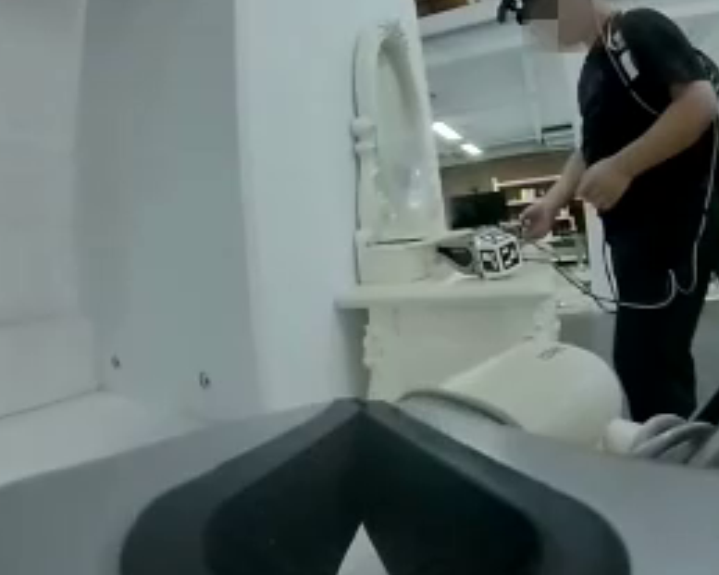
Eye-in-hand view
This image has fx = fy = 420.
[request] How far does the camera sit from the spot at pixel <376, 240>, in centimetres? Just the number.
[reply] 105.0
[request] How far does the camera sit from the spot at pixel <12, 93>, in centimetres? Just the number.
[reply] 32.3
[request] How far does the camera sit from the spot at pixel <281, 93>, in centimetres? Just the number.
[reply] 74.3
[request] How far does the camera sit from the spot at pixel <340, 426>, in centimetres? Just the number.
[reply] 10.0
